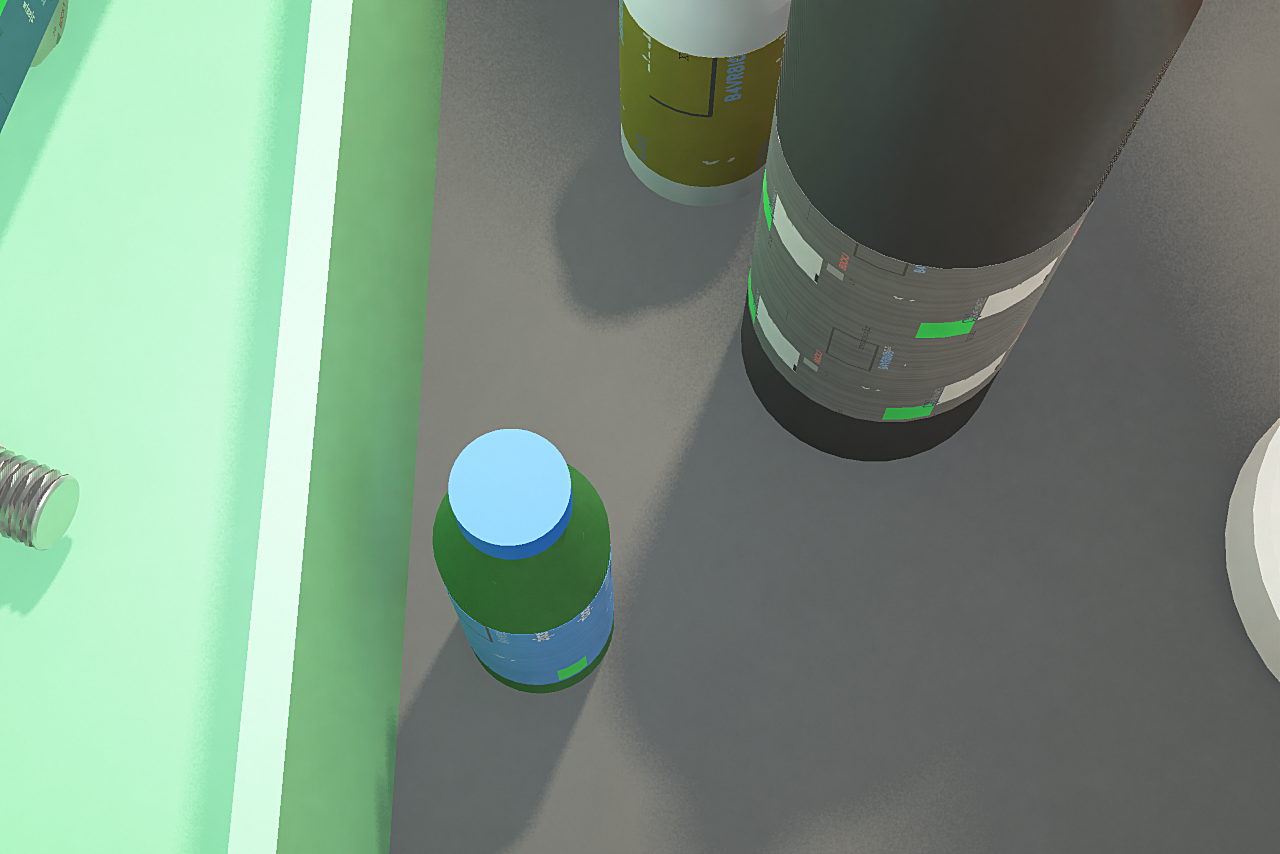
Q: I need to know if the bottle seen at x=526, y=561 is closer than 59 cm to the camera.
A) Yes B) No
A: A
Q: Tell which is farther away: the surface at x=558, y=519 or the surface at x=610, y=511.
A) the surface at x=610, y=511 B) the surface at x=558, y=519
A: A
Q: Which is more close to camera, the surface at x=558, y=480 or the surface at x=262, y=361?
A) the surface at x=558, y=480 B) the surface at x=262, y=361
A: A
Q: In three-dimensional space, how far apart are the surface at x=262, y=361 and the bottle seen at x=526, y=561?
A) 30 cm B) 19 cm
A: B
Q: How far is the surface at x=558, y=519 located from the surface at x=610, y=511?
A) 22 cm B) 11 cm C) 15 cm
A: C
